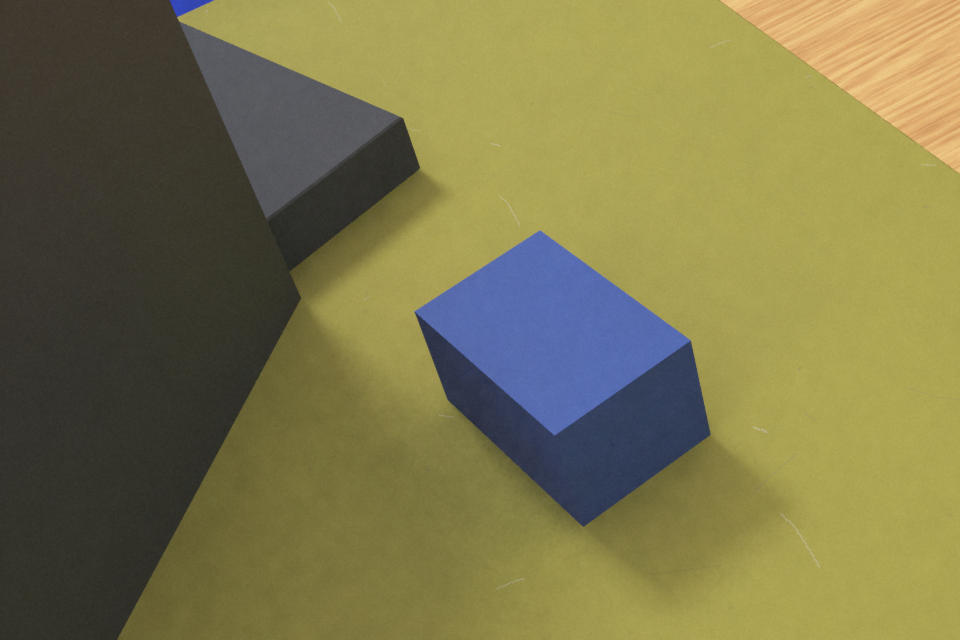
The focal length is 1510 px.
I'd like the distance from the camera to the block at pixel column 566, row 374. Round it. 42 cm
Length of the straight line joining the spot at pixel column 673, row 413 and the block at pixel column 566, row 374? Round it. 3 cm
From the viewpoint of this shot, is the spot at pixel column 216, row 270 under 30 cm away? Write 1 for yes and 0 for no. 0
I want the one farther from the camera, the spot at pixel column 530, row 533 or the spot at pixel column 365, row 375. The spot at pixel column 365, row 375
how far away is the spot at pixel column 491, row 272 from the camera in this shot
Round it. 46 cm
